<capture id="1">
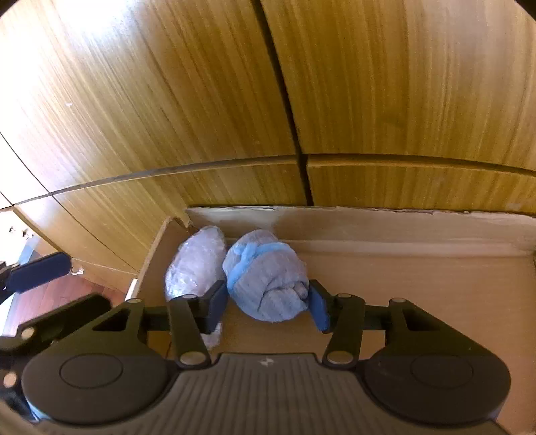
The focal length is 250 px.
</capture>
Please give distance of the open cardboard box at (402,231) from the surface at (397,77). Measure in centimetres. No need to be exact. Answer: 12
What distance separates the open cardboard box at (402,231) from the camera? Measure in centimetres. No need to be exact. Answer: 17
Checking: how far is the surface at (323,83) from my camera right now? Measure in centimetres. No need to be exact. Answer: 11
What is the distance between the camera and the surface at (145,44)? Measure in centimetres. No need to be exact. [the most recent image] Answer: 10
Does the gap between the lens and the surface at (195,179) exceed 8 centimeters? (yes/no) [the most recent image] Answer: Yes.
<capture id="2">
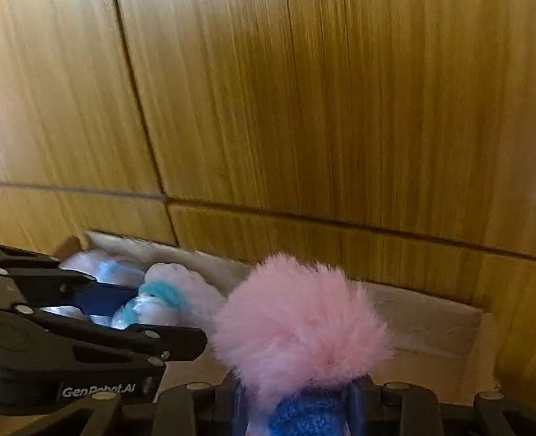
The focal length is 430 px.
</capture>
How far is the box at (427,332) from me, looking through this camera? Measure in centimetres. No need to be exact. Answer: 20
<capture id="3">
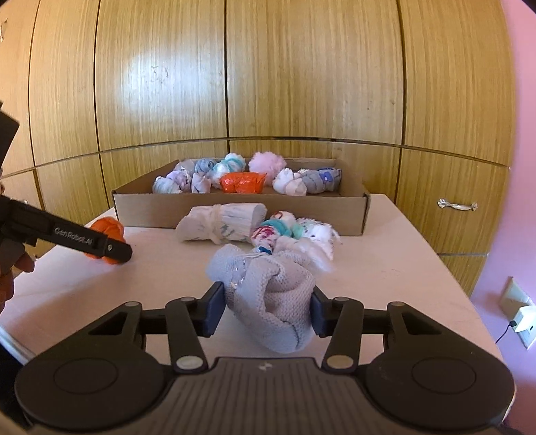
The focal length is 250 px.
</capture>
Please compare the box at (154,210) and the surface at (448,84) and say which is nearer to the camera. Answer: box at (154,210)
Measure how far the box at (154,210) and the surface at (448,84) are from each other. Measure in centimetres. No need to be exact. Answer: 53
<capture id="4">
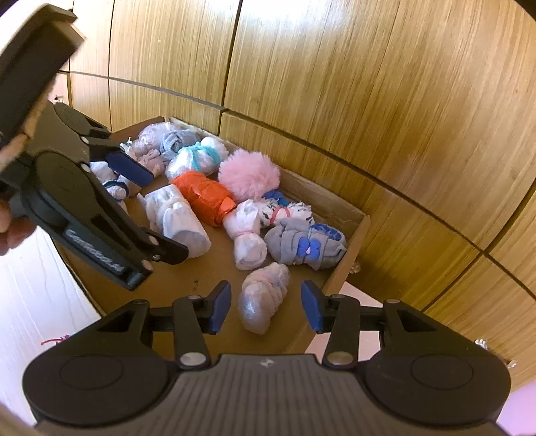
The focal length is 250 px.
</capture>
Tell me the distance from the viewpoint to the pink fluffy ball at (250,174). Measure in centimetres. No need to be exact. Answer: 22
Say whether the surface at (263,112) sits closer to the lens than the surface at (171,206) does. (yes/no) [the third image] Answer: No.
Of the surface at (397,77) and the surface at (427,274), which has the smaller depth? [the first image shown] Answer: surface at (397,77)
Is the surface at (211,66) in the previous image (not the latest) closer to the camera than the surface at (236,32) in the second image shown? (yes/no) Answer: No.
